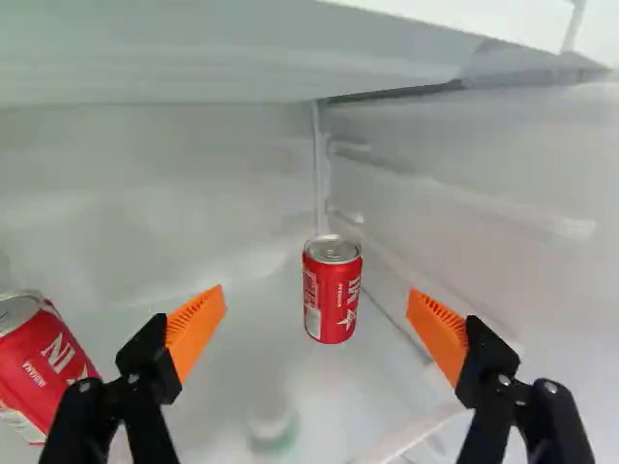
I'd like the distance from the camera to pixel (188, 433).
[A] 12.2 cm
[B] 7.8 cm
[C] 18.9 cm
[C]
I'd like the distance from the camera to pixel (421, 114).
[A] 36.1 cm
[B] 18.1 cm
[B]
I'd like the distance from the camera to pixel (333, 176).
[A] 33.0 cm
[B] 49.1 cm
[A]
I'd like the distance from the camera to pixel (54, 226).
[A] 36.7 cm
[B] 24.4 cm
[B]
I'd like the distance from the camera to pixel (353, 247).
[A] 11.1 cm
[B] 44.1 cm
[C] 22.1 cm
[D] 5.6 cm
[C]
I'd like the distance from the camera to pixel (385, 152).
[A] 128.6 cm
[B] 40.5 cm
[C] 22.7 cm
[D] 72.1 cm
[C]
